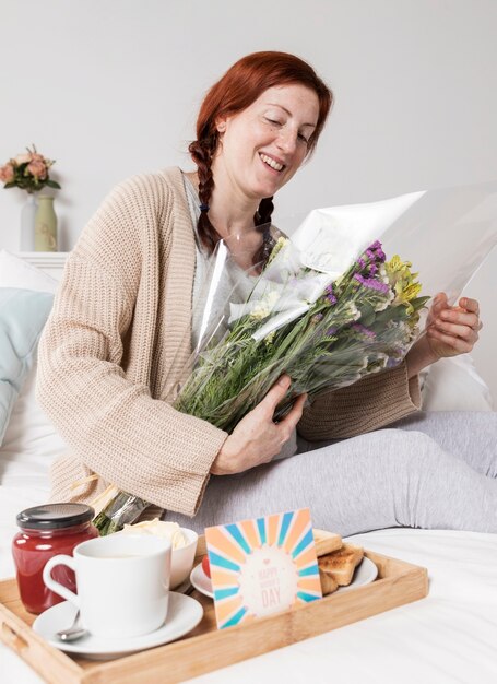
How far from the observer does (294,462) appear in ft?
4.33

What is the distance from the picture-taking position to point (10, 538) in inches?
51.1

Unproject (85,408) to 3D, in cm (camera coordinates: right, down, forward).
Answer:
(-27, 11, 125)

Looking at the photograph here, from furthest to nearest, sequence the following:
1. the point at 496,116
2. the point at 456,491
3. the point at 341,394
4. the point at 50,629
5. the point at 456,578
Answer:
the point at 496,116 → the point at 341,394 → the point at 456,491 → the point at 456,578 → the point at 50,629

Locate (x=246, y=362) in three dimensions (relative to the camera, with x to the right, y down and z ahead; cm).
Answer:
(0, 3, 124)

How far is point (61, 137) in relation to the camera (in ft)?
8.80

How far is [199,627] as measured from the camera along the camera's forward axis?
84 cm

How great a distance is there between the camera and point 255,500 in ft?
4.25

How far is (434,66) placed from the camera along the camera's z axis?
3.08 m

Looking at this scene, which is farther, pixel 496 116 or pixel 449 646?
pixel 496 116

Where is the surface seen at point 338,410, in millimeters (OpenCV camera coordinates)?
(202, 154, 1691)

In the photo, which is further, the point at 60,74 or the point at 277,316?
the point at 60,74

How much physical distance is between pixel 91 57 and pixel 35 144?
38 centimetres

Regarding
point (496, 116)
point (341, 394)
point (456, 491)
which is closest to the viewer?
point (456, 491)

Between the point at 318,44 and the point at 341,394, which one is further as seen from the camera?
the point at 318,44

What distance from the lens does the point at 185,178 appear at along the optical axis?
1.58m

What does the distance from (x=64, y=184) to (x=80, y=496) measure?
1631 mm

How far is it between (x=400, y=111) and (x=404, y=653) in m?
2.65

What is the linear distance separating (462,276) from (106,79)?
176 cm

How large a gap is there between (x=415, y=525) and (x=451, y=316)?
0.52m

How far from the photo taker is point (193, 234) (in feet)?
4.90

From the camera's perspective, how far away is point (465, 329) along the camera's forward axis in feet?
5.26

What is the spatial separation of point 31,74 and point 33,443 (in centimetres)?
142
